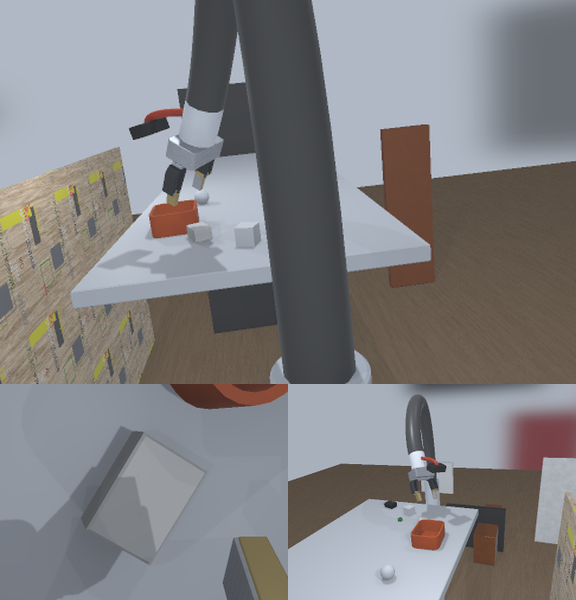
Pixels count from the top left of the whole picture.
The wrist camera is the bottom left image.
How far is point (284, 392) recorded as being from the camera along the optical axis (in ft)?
0.59

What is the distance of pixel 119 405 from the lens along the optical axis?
21.3 cm

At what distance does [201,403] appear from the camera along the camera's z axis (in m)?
0.21

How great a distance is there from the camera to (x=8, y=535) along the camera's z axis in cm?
21.0

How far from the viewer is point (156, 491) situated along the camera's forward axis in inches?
7.72

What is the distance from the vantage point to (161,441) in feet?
0.72

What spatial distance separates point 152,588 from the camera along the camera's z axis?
0.23m
